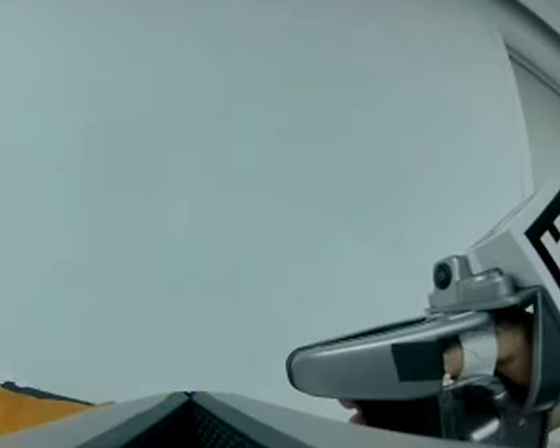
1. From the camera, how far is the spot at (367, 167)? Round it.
about 0.91 m
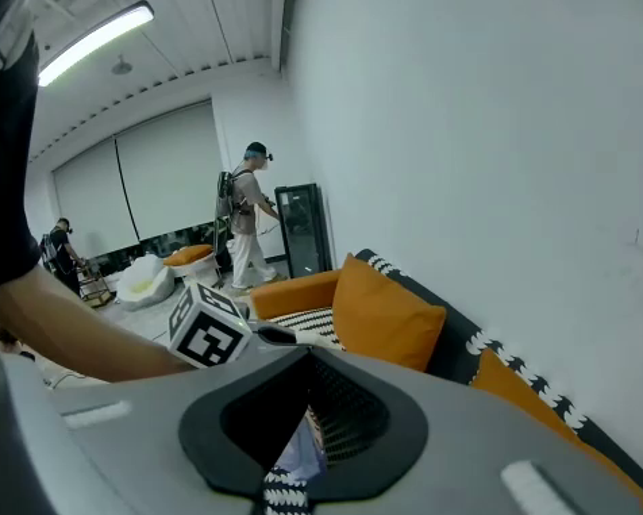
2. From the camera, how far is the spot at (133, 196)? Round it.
about 2.52 m
